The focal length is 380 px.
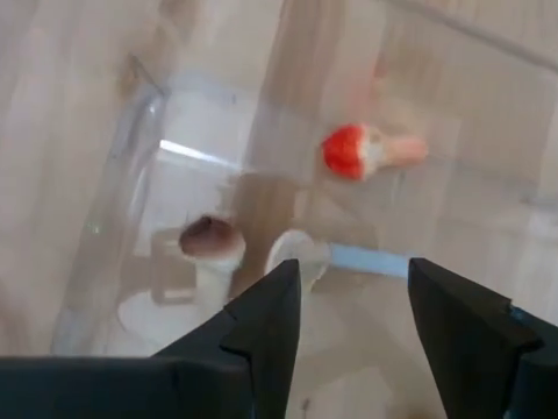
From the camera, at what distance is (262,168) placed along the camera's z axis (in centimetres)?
16.6

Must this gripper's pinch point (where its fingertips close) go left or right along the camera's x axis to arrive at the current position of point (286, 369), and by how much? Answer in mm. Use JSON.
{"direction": "left", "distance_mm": 19}

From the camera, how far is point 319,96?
16.7cm

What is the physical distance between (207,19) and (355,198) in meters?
0.100

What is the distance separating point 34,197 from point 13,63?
0.053 meters

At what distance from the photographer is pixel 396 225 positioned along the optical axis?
170 millimetres

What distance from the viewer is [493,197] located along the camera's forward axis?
17.3 centimetres

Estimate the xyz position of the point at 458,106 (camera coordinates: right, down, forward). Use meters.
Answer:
(0.085, -0.049, 0.171)

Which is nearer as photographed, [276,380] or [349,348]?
[276,380]

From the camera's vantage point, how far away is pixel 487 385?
0.199 feet

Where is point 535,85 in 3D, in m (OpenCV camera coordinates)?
(0.126, -0.061, 0.173)

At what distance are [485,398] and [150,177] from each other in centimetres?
14.3

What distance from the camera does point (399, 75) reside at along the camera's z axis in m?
0.169

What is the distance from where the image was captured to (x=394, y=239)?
0.170m

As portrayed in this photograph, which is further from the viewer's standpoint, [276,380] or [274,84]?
[274,84]

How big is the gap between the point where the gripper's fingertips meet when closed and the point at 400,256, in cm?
7.2

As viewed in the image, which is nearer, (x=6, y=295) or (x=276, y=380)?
(x=276, y=380)

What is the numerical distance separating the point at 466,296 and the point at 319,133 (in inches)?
4.27

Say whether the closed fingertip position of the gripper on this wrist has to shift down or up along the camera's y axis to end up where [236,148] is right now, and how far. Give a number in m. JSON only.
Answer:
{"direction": "up", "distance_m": 0.046}

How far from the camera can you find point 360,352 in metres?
0.170

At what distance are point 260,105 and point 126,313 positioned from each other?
105 millimetres

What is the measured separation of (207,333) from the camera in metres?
0.066

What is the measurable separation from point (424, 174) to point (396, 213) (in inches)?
0.90

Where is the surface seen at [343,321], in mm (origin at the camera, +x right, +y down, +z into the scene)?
(30, 51, 170)

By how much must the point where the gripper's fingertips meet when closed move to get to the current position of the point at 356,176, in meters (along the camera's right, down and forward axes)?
(0.010, -0.033, 0.041)
